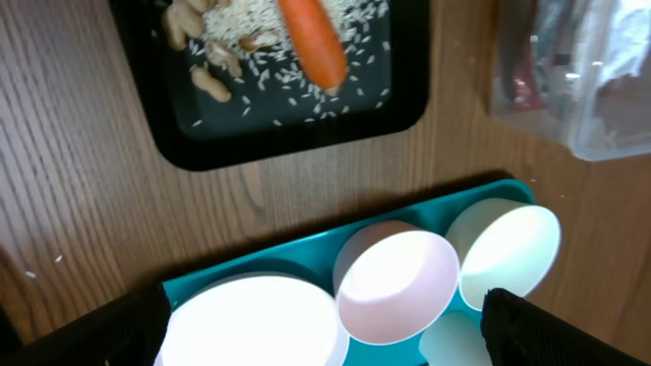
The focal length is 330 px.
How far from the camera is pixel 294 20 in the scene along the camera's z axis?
0.206 m

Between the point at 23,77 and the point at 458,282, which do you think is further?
the point at 458,282

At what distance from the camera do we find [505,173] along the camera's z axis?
341 mm

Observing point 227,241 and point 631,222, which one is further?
point 631,222

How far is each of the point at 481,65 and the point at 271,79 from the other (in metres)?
0.184

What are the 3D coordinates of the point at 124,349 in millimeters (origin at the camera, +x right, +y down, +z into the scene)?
(-48, 39, 77)

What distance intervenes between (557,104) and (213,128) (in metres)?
0.264

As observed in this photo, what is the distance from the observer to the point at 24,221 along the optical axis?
8.90 inches

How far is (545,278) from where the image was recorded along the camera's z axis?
0.430m

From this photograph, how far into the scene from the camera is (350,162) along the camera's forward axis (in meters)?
0.284

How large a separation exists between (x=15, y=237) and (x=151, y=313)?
222 millimetres

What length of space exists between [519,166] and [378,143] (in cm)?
16.8

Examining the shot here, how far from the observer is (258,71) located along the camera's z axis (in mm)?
232

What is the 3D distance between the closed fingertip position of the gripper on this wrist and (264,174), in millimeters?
181

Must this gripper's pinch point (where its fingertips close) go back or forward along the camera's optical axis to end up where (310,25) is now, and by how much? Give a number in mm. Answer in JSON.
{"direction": "forward", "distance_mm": 110}

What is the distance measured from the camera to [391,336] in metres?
0.311

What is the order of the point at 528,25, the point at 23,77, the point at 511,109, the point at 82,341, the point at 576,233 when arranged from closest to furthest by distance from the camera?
the point at 82,341, the point at 23,77, the point at 528,25, the point at 511,109, the point at 576,233

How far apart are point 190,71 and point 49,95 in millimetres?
86

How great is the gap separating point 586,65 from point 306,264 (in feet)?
0.835

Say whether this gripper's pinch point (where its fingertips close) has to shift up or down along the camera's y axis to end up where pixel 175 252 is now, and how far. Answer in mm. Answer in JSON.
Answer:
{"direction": "down", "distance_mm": 22}

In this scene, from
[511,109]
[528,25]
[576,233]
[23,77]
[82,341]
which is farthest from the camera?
[576,233]

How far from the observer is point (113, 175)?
0.761 feet

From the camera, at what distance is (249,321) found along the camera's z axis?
308 mm

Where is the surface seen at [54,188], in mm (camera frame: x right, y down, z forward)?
(-187, 3, 224)

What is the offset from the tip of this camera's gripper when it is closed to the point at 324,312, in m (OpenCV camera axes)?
(-0.001, 0.093, 0.231)

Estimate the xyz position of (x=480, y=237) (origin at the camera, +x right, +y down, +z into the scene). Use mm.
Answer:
(138, 48, 295)
